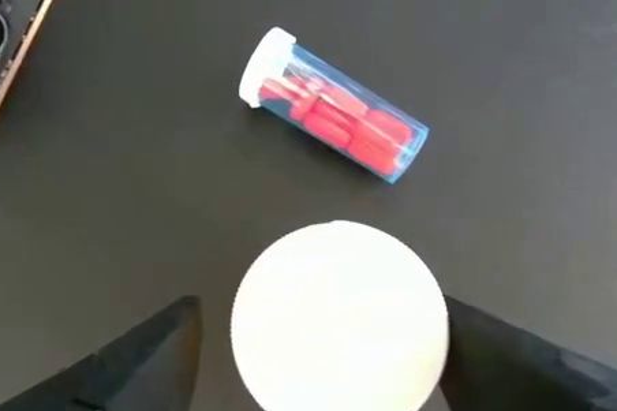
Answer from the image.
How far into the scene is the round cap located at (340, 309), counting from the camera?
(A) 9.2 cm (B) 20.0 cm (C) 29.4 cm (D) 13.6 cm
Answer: A
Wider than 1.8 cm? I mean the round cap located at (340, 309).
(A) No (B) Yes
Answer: B
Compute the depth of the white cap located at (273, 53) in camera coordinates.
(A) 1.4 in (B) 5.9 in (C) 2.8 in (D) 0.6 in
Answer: B
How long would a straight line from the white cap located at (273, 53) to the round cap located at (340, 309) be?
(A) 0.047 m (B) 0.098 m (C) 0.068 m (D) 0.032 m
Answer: B
